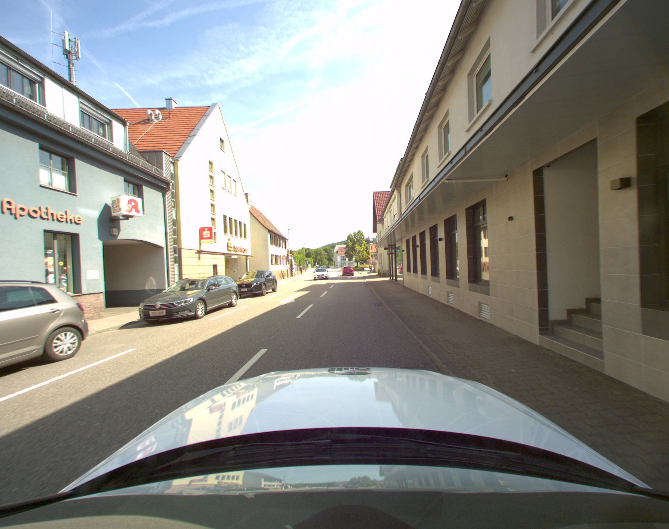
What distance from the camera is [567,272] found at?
3.47 meters

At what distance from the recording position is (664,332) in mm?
2334

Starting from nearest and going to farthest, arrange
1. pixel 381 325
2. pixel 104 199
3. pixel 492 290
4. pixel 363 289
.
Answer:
pixel 492 290
pixel 381 325
pixel 104 199
pixel 363 289

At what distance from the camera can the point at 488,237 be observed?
5703 mm

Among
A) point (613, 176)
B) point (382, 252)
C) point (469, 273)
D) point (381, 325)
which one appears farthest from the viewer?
point (382, 252)

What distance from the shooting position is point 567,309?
351 centimetres

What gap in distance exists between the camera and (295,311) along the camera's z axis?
9365mm

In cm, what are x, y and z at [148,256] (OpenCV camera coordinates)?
(-951, -37, 1393)

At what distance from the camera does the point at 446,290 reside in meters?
8.73

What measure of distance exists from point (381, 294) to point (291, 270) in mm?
33305

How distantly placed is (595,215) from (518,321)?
2280 millimetres

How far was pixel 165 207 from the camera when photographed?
14.1 m

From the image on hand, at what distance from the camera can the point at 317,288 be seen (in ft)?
63.4

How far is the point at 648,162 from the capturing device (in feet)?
8.45

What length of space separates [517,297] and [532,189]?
6.43 feet

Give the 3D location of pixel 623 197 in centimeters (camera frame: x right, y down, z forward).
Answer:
(354, -81, 307)

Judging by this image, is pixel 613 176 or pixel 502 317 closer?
pixel 613 176

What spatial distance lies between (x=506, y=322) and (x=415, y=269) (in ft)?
30.6

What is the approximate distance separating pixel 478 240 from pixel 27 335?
9.01 m

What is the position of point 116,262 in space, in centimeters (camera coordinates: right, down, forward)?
(-1119, -11, 1406)

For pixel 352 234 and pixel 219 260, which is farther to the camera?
pixel 352 234

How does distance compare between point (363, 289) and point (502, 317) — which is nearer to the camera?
point (502, 317)

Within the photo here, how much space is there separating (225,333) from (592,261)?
685 cm
